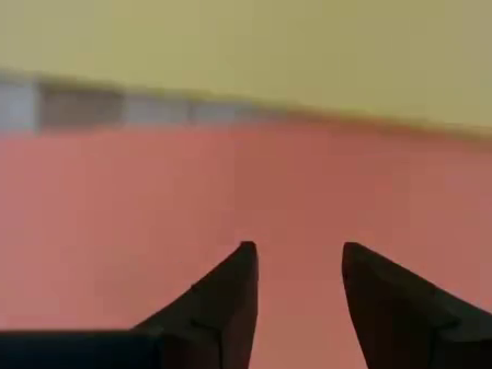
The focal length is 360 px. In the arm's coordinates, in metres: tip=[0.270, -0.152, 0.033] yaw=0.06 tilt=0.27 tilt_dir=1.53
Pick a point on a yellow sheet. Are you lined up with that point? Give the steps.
Yellow sheet: pixel (282, 54)
Going straight down, the gripper lands at: (296, 242)
Offset right in the picture ≈ -0.006 m
Offset up in the picture ≈ 0.071 m
Picture right, in the arm's axes = (cos(yaw), sin(yaw)) = (cos(0.06), sin(0.06)) = (0.998, 0.060)
Picture up, in the arm's axes = (-sin(yaw), cos(yaw)) = (-0.060, 0.998)
Move = offset right · picture right + offset up · picture up = -0.006 · (0.998, 0.060) + 0.071 · (-0.060, 0.998) = (-0.010, 0.070) m
New position = tip + move = (0.270, -0.152) + (-0.010, 0.070) = (0.260, -0.082) m
Length of the move = √((-0.010)² + 0.070²) = 0.071 m
Lined up (within 0.02 m)? 0.071 ≥ 0.02, so no
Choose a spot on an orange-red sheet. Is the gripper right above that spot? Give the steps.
Orange-red sheet: pixel (247, 209)
Going straight down, the gripper lands at: (296, 242)
Offset right in the picture ≈ -0.019 m
Offset up in the picture ≈ 0.013 m
Picture right, in the arm's axes = (cos(yaw), sin(yaw)) = (cos(0.06), sin(0.06)) = (0.998, 0.060)
Picture up, in the arm's axes = (-sin(yaw), cos(yaw)) = (-0.060, 0.998)
Move = offset right · picture right + offset up · picture up = -0.019 · (0.998, 0.060) + 0.013 · (-0.060, 0.998) = (-0.020, 0.012) m
New position = tip + move = (0.270, -0.152) + (-0.020, 0.012) = (0.250, -0.140) m
Length of the move = √((-0.020)² + 0.012²) = 0.023 m
Lined up (within 0.02 m)? 0.023 ≥ 0.02, so no
